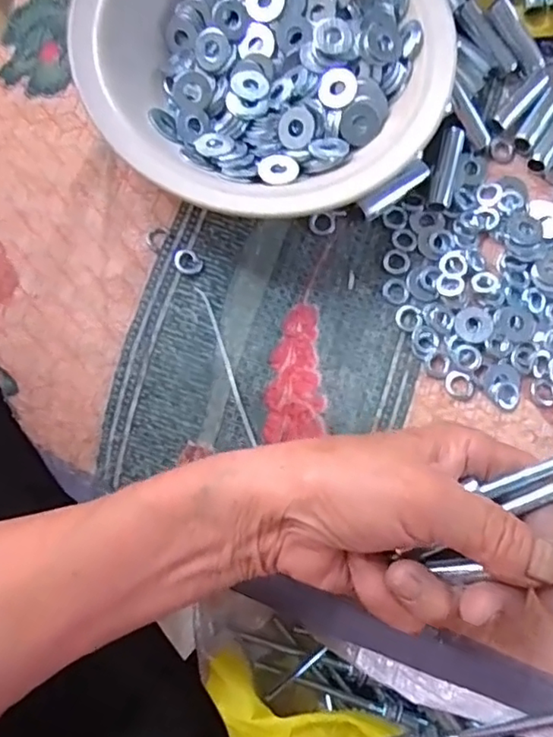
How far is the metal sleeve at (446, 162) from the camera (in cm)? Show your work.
Edge pixels: (454, 125), (436, 207)
True span ≈ 4.4 cm
Apparent span = √((454 − 436)² + (207 − 125)²) = 84 px
Focal length ≈ 590 px
Depth = focal length × true span ÷ apparent span = 590 × 4.4 ÷ 84 = 30.9 cm
